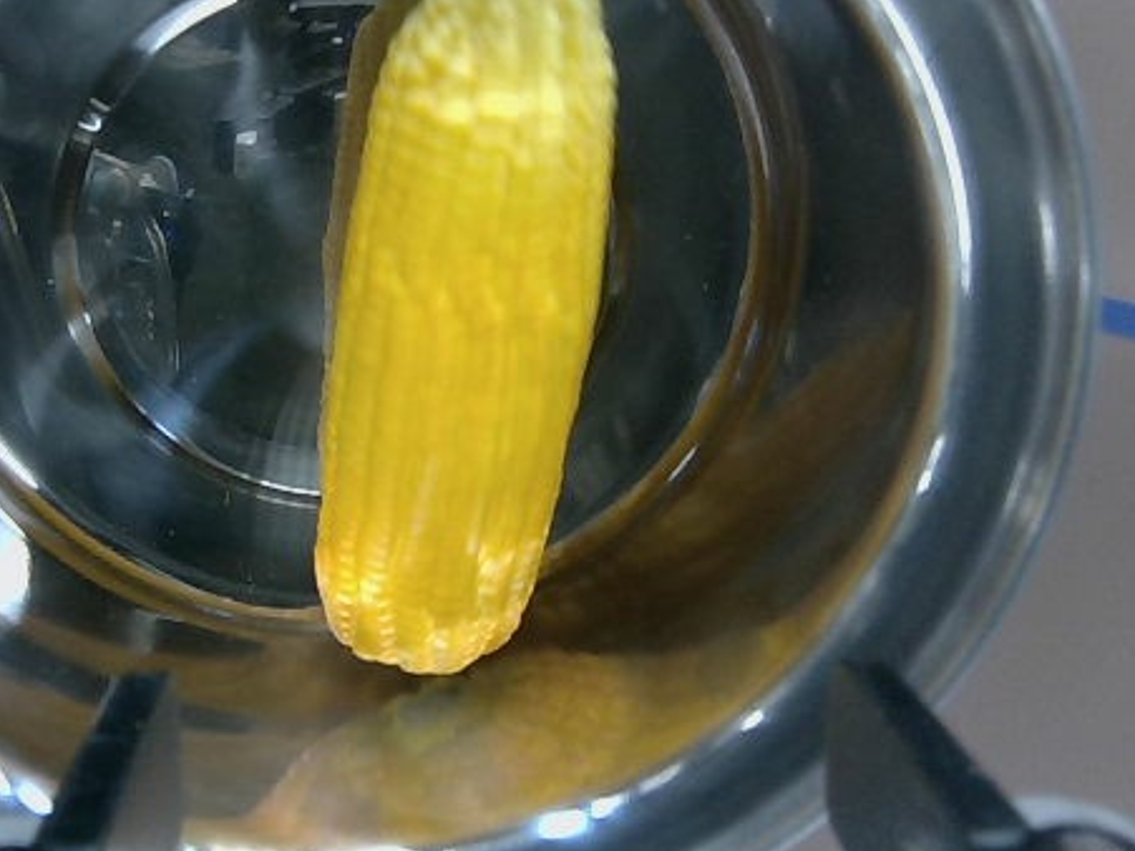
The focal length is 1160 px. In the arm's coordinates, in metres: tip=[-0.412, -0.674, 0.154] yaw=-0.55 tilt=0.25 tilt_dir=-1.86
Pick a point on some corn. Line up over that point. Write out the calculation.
Corn: pixel (474, 255)
Spot straight below the gripper: (450, 484)
Offset right in the image ≈ 0.004 m
Offset up in the image ≈ 0.046 m
Image right, in the arm's axes = (cos(yaw), sin(yaw)) = (cos(-0.55), sin(-0.55)) = (0.853, -0.523)
Image up, in the arm's axes = (-sin(yaw), cos(yaw)) = (0.523, 0.853)
Move = offset right * image right + offset up * image up = 0.004 * (0.853, -0.523) + 0.046 * (0.523, 0.853) = (0.027, 0.037) m
Target = tip + move = (-0.412, -0.674) + (0.027, 0.037) = (-0.385, -0.637) m
Length of the move = sqrt(0.027^2 + 0.037^2) = 0.046 m
Lined up already (within 0.02 m)? 0.046 >= 0.02, so no
